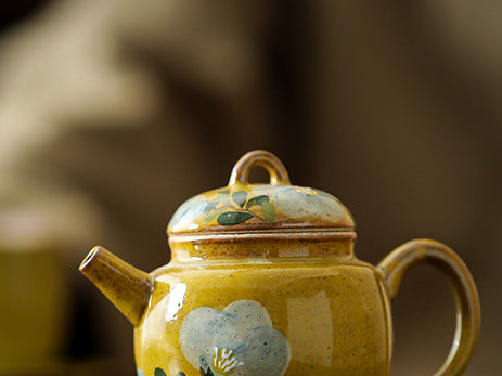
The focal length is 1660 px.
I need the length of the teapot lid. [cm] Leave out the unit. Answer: 5.3
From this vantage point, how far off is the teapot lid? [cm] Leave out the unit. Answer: 51.3
